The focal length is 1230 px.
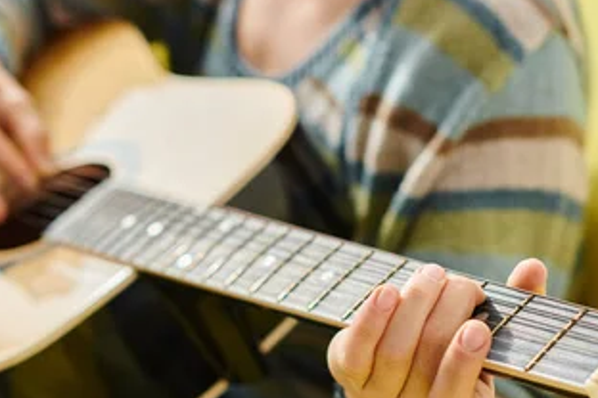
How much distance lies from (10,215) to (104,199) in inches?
4.7

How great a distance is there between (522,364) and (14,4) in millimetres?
769

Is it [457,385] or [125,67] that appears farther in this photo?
[125,67]

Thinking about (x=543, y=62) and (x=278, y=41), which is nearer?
(x=543, y=62)

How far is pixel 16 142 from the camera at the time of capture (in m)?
1.04

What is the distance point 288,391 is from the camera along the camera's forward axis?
98cm

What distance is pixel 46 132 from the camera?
3.46ft

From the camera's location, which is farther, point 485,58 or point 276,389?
point 276,389

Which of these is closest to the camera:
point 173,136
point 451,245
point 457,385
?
point 457,385

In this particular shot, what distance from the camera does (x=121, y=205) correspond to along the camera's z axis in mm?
897

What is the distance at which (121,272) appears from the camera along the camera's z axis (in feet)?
2.72

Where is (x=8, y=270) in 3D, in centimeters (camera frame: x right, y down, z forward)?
(-22, 5, 92)

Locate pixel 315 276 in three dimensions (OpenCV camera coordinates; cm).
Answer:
(1, 4, 69)

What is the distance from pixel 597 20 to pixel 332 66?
0.93 ft

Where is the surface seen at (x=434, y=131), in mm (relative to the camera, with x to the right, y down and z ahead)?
(91, -46, 824)

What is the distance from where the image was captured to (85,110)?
3.56 ft

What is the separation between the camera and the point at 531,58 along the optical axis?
0.82 m

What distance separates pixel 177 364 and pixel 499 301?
316 mm

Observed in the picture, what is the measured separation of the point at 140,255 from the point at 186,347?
0.08 metres

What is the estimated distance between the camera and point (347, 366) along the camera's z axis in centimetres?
60

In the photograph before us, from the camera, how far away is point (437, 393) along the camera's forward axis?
59 cm

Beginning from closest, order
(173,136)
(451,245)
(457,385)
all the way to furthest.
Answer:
(457,385), (451,245), (173,136)

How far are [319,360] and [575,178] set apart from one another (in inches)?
9.9
